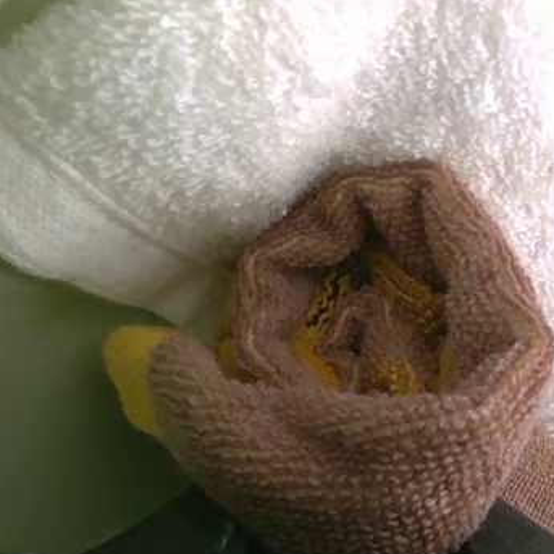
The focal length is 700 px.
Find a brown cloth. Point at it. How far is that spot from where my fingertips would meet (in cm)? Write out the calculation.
Where the fingertips would meet: pixel (350, 440), depth ~ 14.9 cm
Brown cloth: pixel (351, 430), depth ~ 8.7 cm
Ahead = object depth - fingertip depth = 8.7 - 14.9 = -6.2 cm
Right of the fingertips ~ 0.1 cm
Down from the fingertips ~ -0.9 cm
Total distance = sqrt(ahead**2 + right**2 + down**2) = sqrt((-6.2)**2 + 0.1**2 + (-0.9)**2) = 6.3 cm
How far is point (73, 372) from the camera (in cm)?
12.3
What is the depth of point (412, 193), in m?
0.108
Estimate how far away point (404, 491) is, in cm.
8.6
